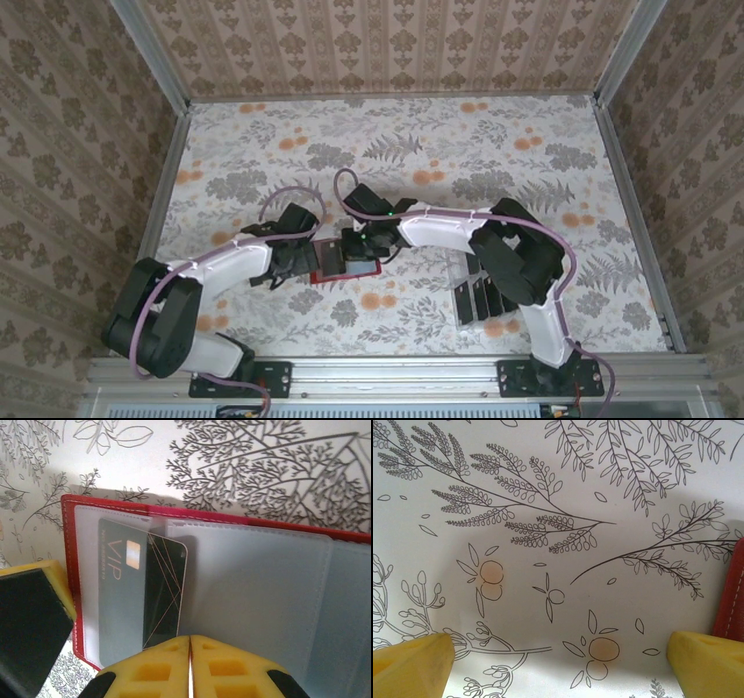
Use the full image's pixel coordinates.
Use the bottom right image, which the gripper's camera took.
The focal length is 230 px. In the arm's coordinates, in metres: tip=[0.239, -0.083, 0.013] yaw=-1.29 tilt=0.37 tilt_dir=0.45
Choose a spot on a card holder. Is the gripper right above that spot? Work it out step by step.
Card holder: at (732, 594)
Spot straight below the gripper: (565, 638)
Error right in the image ≈ 0.064 m
Error up in the image ≈ 0.021 m
Image right, in the arm's axes = (cos(yaw), sin(yaw)) = (cos(-1.29), sin(-1.29)) = (0.277, -0.961)
Image up, in the arm's axes = (-sin(yaw), cos(yaw)) = (0.961, 0.277)
Move = error right · image right + error up · image up = 0.064 · (0.277, -0.961) + 0.021 · (0.961, 0.277) = (0.038, -0.056) m
Goal = tip + move = (0.239, -0.083) + (0.038, -0.056) = (0.277, -0.139) m
Distance to move = √(0.038² + (-0.056)²) = 0.068 m
Lined up (within 0.02 m)? 0.068 ≥ 0.02, so no
